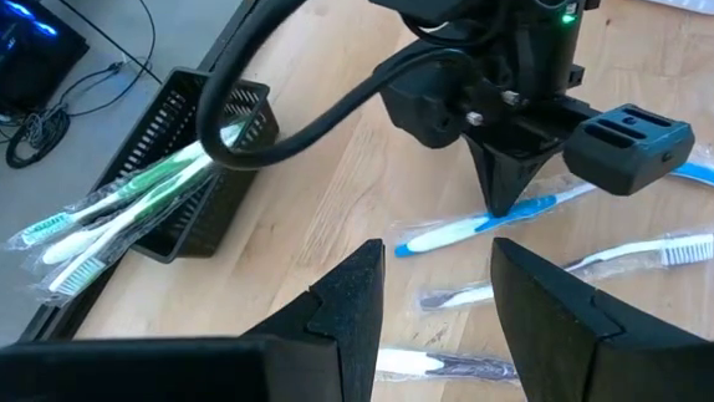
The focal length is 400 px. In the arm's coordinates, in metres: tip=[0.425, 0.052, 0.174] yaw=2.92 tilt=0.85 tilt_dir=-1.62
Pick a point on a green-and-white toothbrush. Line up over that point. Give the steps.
Green-and-white toothbrush: at (88, 264)
Spot straight below the gripper: (468, 335)
Gap right in the image ≈ -0.259 m
Gap up in the image ≈ 0.047 m
Image right, in the arm's axes = (cos(yaw), sin(yaw)) = (cos(2.92), sin(2.92)) = (-0.976, 0.220)
Image up, in the arm's axes = (-sin(yaw), cos(yaw)) = (-0.220, -0.976)
Move = gap right × image right + gap up × image up = -0.259 × (-0.976, 0.220) + 0.047 × (-0.220, -0.976) = (0.242, -0.103) m
Goal = tip + move = (0.425, 0.052) + (0.242, -0.103) = (0.667, -0.051) m
Distance to move = √(0.242² + (-0.103)²) = 0.263 m
Already lined up (within 0.02 m)? 0.263 ≥ 0.02, so no
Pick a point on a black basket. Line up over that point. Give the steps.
Black basket: at (188, 234)
Spot straight below the gripper: (468, 335)
Gap right in the image ≈ -0.193 m
Gap up in the image ≈ 0.069 m
Image right, in the arm's axes = (cos(yaw), sin(yaw)) = (cos(2.92), sin(2.92)) = (-0.976, 0.220)
Image up, in the arm's axes = (-sin(yaw), cos(yaw)) = (-0.220, -0.976)
Move = gap right × image right + gap up × image up = -0.193 × (-0.976, 0.220) + 0.069 × (-0.220, -0.976) = (0.173, -0.110) m
Goal = tip + move = (0.425, 0.052) + (0.173, -0.110) = (0.598, -0.058) m
Distance to move = √(0.173² + (-0.110)²) = 0.205 m
Already lined up (within 0.02 m)? 0.205 ≥ 0.02, so no
